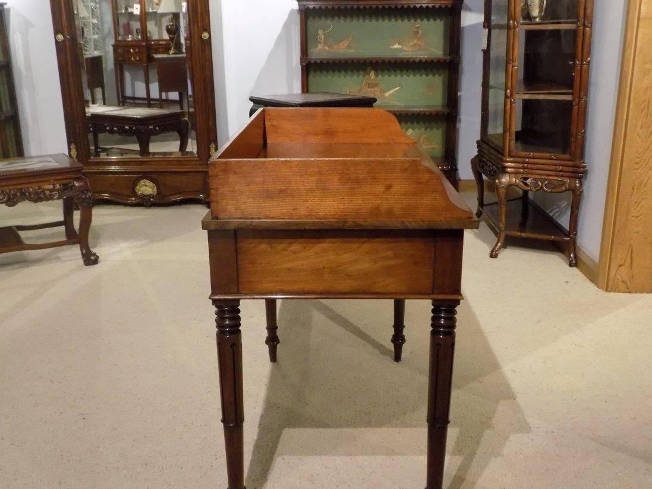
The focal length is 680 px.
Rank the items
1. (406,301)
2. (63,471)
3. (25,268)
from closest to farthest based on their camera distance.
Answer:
(63,471), (406,301), (25,268)

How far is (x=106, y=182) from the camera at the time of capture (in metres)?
4.73

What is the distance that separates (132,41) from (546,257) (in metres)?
2.81

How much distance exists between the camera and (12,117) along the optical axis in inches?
198

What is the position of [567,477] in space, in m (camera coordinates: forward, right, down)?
(1.82, 0.65, 0.63)

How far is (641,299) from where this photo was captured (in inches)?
121

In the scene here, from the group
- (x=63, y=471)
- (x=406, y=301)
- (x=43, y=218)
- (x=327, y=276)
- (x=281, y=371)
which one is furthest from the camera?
(x=43, y=218)

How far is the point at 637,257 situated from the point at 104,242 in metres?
2.87

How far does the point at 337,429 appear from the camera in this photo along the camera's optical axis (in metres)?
2.07

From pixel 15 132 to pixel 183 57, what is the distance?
1.51 metres

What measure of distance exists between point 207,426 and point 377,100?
3126mm

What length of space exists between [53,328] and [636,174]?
2.58 metres

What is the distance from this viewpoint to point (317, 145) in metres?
2.15

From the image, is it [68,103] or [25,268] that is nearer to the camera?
[25,268]

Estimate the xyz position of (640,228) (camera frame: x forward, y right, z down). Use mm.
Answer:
(3061, 1413, -72)

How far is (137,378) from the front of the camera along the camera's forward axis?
240cm

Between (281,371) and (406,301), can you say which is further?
(406,301)

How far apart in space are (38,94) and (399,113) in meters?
2.68

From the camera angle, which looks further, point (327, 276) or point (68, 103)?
point (68, 103)

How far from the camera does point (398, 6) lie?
4.64 meters

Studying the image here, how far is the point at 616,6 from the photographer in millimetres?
3090

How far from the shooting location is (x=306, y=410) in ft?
7.15

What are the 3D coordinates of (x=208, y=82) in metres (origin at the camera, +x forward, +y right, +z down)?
(4.63, -0.79, -1.09)
